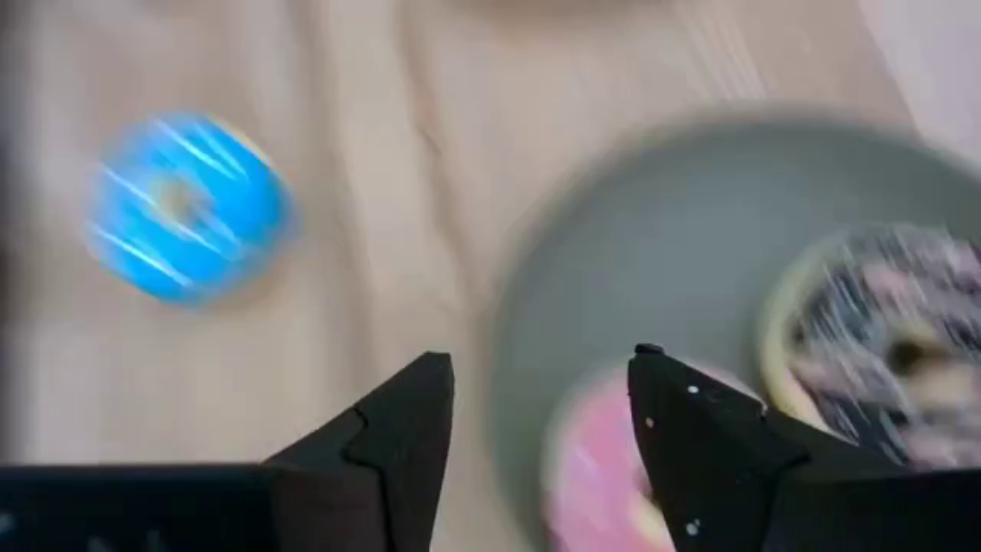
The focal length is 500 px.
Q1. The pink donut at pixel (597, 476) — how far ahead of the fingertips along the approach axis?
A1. The axial distance from the jaws to the pink donut at pixel (597, 476) is 3 cm.

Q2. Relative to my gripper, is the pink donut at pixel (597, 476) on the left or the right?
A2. With respect to the fingers, the pink donut at pixel (597, 476) is located on the right.

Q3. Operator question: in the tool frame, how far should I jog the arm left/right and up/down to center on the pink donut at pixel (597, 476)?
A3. In the gripper's own frame, pointing the fingers straight at the pink donut at pixel (597, 476) calls for a shift of 2 cm to the right and 6 cm down.

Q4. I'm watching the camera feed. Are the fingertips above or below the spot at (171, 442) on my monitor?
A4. The fingertips appear above the spot at (171, 442) in the 2D image.

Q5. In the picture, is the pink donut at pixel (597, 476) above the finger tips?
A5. No.

